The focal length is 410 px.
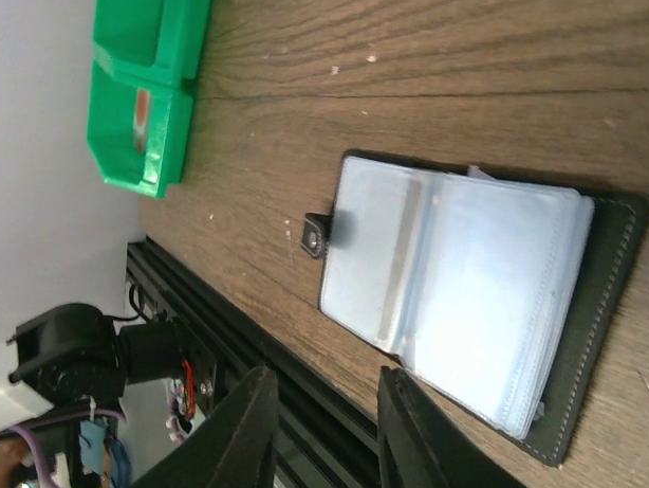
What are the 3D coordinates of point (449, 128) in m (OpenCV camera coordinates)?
(0.059, -0.055, 0.195)

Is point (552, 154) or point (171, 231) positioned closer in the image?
point (552, 154)

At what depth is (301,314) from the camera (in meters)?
0.293

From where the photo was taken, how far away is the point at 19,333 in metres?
0.374

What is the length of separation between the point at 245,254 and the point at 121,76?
0.746 feet

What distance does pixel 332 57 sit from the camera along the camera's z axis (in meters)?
0.263

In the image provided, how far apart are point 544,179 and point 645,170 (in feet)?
0.106

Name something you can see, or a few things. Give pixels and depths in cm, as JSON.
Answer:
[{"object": "green bin", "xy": [145, 85], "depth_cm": 40.3}]

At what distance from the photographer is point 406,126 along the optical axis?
0.216 m

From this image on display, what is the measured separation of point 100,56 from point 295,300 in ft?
1.218

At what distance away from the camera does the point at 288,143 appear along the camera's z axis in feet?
1.000

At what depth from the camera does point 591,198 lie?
0.145 meters

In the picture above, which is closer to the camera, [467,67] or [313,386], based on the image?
[467,67]

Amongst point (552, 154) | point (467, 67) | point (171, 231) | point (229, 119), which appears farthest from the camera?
point (171, 231)

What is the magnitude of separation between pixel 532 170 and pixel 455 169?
36mm

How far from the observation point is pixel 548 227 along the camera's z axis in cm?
14.9

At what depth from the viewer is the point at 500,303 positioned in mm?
166

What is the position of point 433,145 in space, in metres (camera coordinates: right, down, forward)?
(0.054, -0.048, 0.203)
